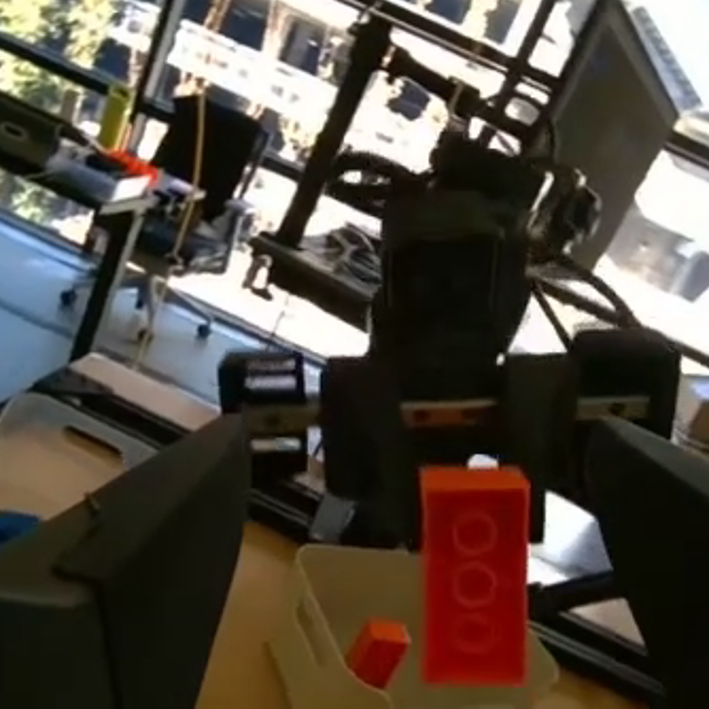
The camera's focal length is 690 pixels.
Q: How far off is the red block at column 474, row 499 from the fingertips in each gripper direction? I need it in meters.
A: right 0.024m, down 0.052m and forward 0.065m
